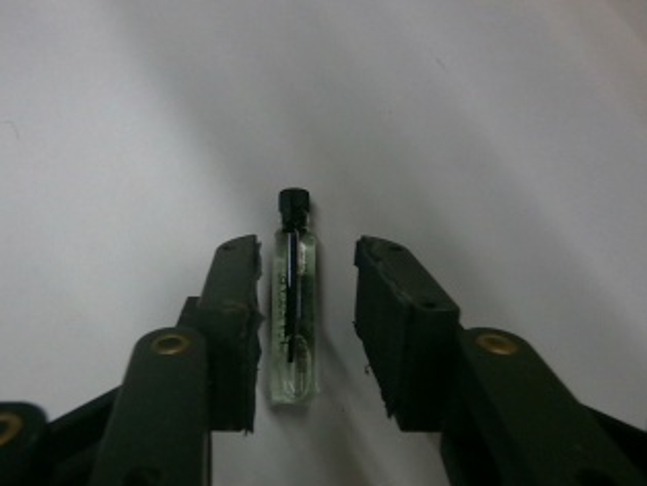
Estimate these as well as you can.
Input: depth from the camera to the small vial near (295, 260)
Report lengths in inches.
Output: 4.4 inches
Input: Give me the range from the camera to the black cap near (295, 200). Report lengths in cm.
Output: 11.5 centimeters
